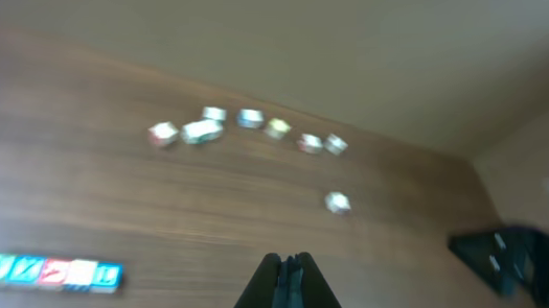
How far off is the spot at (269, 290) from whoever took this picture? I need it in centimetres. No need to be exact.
approximately 7cm
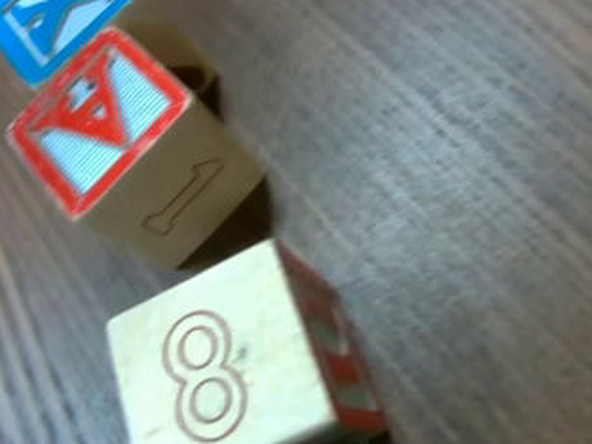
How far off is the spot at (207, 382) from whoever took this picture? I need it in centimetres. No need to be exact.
approximately 9cm
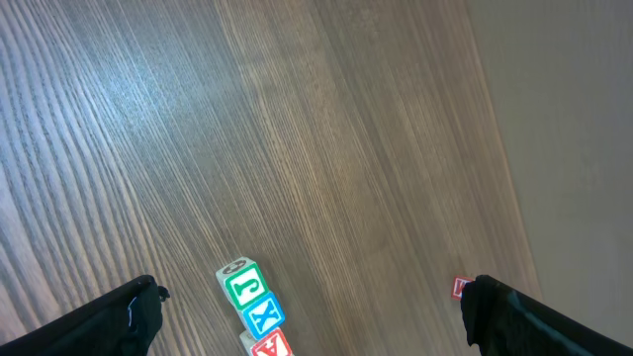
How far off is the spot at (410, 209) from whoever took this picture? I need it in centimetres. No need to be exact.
approximately 40cm
